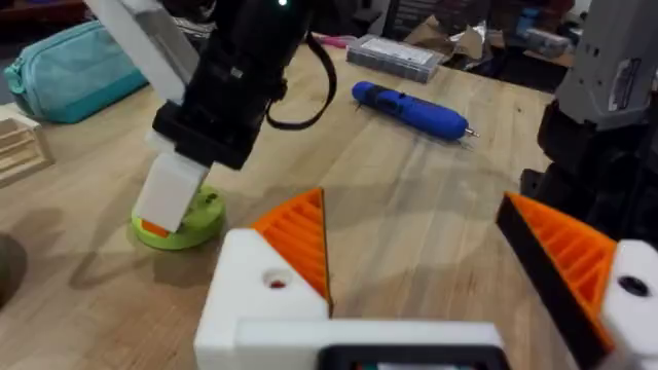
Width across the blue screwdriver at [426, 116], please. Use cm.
4.6 cm
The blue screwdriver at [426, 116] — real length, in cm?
22.4 cm
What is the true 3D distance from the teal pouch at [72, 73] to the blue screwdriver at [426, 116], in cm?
50.9 cm
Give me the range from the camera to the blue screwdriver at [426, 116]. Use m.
0.591 m
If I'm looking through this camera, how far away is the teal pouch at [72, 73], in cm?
50.4 cm
